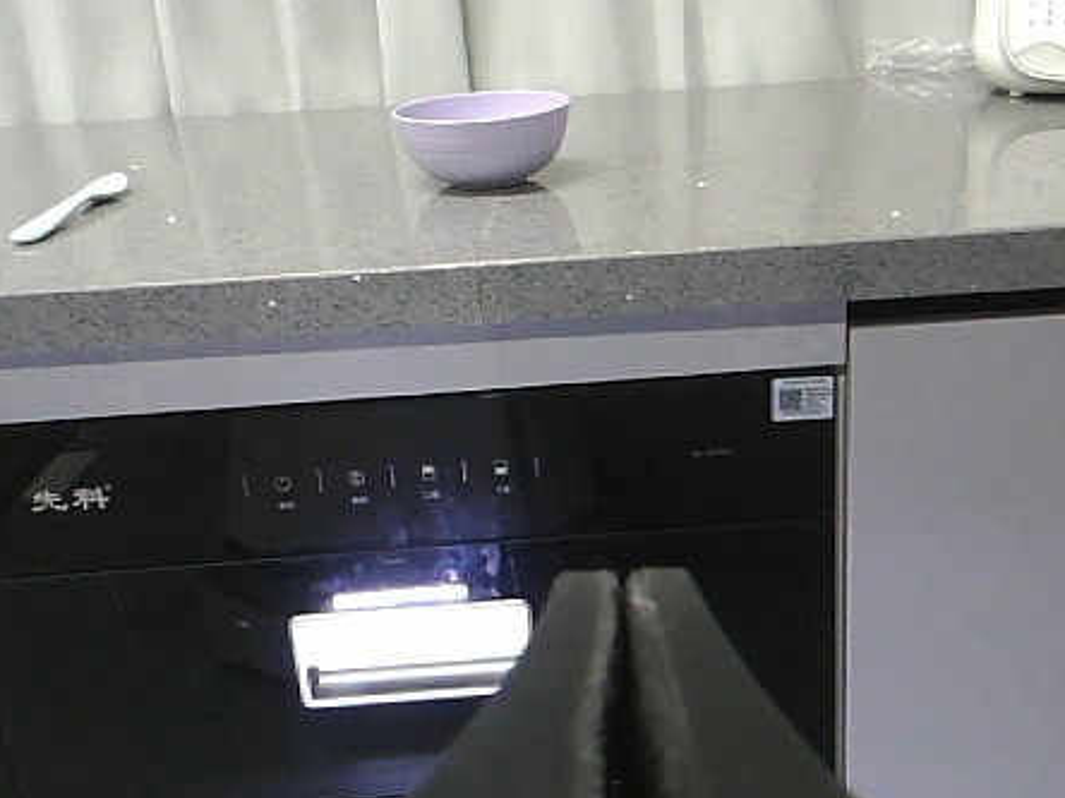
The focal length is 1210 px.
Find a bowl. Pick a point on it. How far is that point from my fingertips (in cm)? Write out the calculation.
Where the fingertips would meet: at (627, 668), depth ≈ 12.0 cm
Bowl: at (490, 137), depth ≈ 84.4 cm
Forward = object depth - fingertip depth = 84.4 - 12.0 = 72.4 cm
Right of the fingertips ≈ -9.5 cm
Down from the fingertips ≈ -19.0 cm
Straight-line distance = sqrt(forward^2 + right^2 + down^2) = sqrt(72.4^2 + (-9.5)^2 + (-19.0)^2) = 75.5 cm
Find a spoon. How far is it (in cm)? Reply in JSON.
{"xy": [111, 185], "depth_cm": 93.0}
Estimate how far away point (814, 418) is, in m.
0.779
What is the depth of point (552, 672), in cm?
9.6
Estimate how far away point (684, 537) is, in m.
0.810
